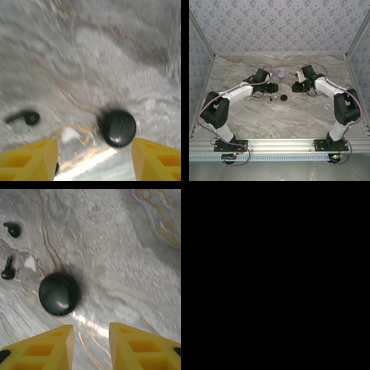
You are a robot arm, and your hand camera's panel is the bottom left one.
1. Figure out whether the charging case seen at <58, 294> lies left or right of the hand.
left
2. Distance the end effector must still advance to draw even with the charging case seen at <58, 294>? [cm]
7.5
